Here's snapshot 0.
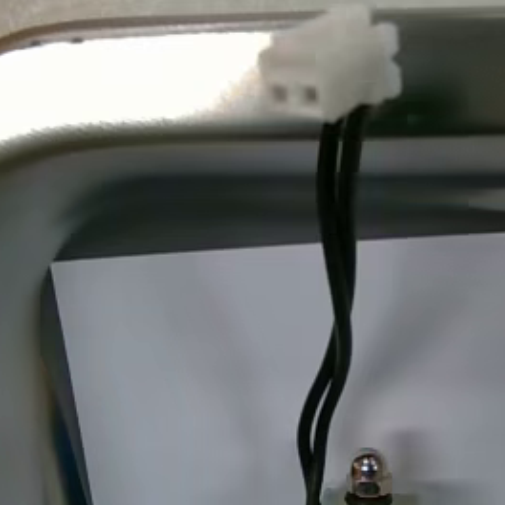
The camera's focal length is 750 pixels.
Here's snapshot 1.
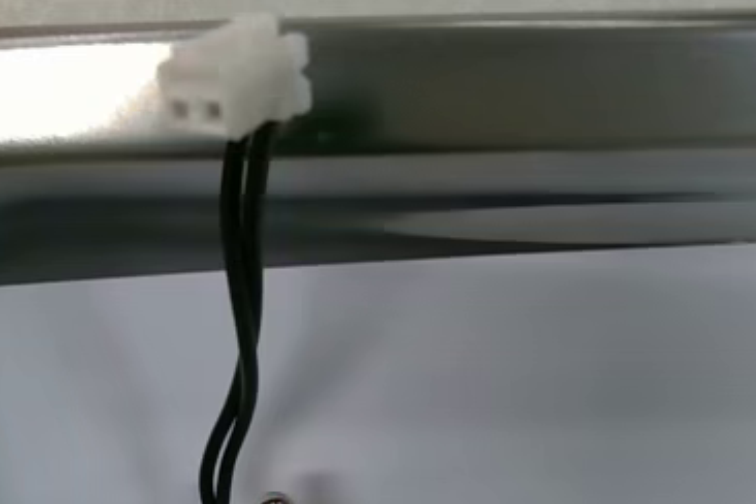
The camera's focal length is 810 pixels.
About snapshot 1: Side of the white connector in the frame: left.
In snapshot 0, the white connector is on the right.
